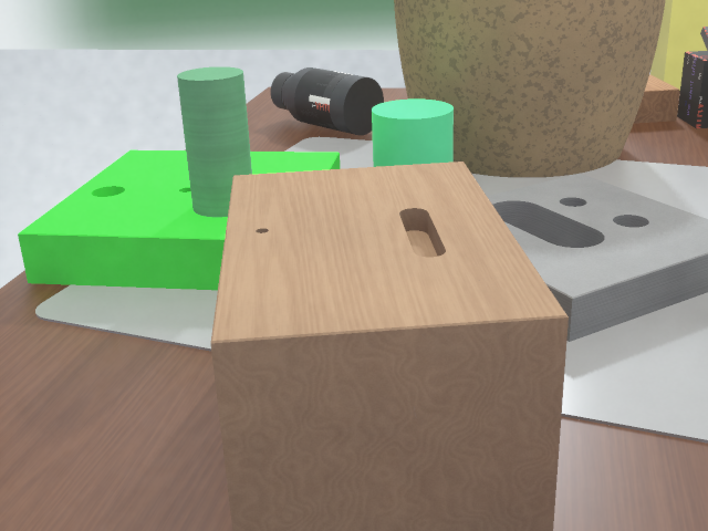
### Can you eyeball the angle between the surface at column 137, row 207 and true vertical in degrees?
about 90 degrees

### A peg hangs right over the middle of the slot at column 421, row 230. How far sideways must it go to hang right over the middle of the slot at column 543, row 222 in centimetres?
about 15.2 centimetres

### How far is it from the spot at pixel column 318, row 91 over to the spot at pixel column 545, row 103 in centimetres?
about 19.8 centimetres

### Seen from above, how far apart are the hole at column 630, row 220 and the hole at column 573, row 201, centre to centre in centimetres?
about 3.7 centimetres

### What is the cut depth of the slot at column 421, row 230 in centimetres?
about 0.8 centimetres

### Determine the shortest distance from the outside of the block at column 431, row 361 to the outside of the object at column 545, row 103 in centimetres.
about 18.3 centimetres

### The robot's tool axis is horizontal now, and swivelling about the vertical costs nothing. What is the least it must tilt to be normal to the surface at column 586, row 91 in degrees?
about 9 degrees

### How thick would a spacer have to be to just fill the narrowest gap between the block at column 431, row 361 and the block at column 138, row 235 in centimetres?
about 3.8 centimetres

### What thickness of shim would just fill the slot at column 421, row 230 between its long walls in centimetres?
about 1.0 centimetres

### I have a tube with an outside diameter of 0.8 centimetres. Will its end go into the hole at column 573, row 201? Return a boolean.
true

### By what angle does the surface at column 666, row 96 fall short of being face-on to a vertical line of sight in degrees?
about 90 degrees

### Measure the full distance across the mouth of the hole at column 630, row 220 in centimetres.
about 1.7 centimetres

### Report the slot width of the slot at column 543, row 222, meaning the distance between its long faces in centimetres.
about 2.9 centimetres

